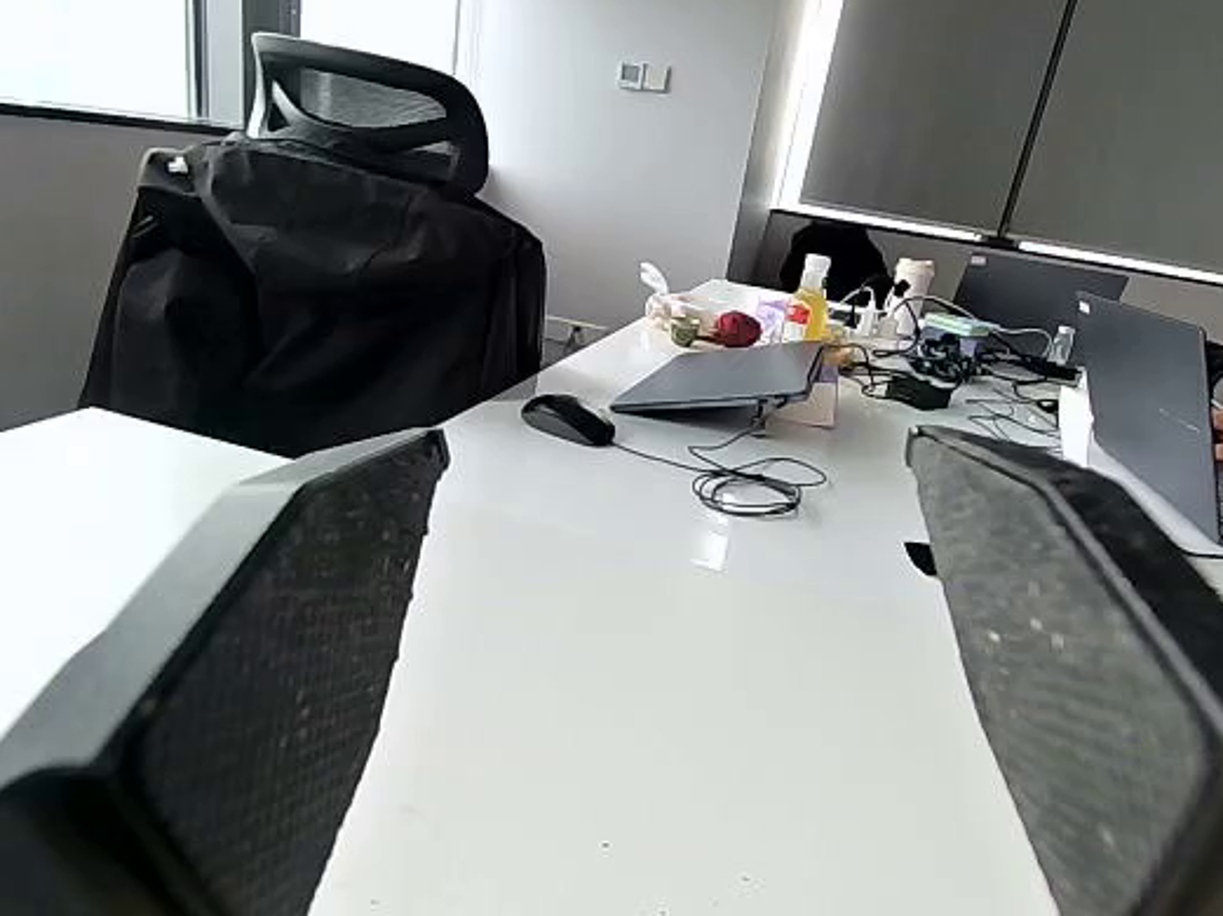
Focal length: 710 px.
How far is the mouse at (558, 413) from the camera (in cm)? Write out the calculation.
Physical size: about 10.0 cm
Endpoints: (526, 403), (613, 432)
Apparent size = sqrt((613 - 526)^2 + (432 - 403)^2) = 92 px
Depth = focal length * physical size / apparent size = 710 * 10.0 / 92 = 77.2 cm
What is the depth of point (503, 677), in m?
0.39
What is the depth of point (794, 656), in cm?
45.5
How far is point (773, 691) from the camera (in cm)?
41.9
